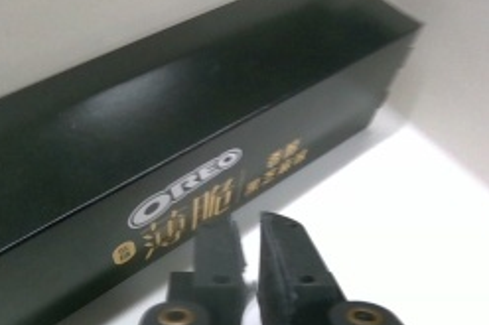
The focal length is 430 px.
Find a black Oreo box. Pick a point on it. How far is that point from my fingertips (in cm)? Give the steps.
Where the fingertips would meet: at (241, 251), depth ~ 11.4 cm
Black Oreo box: at (2, 213), depth ~ 10.7 cm
Ahead = object depth - fingertip depth = 10.7 - 11.4 = -0.7 cm
Right of the fingertips ~ -6.0 cm
Down from the fingertips ~ -1.0 cm
Straight-line distance = sqrt(ahead**2 + right**2 + down**2) = sqrt((-0.7)**2 + (-6.0)**2 + (-1.0)**2) = 6.1 cm
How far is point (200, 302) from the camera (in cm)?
7.7
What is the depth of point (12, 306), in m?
0.122
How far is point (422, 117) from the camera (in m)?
0.194
